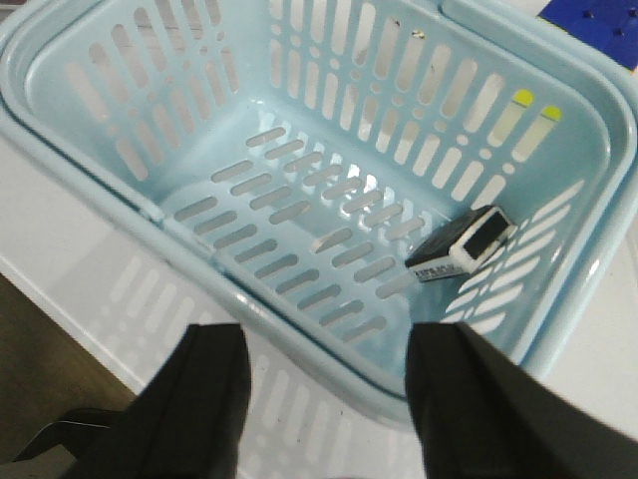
- what depth is the surface at (x=53, y=168) at
I need it in meters.
- 0.232 m.
- Range to the surface at (x=232, y=306) in meters?
- 0.208 m.
- is the surface at (x=398, y=231) behind the surface at (x=572, y=321) depth-wise
Write 1 for yes and 0 for no.
- 1
- distance camera the surface at (x=541, y=27)
I need it in meters.
- 0.275 m.
- How far from the camera would you say the surface at (x=14, y=390) is in meters?
- 1.110 m.
- Less than 0.6 m from the camera: is that where the surface at (x=105, y=386) is? Write 1 for yes and 0 for no.
- 0
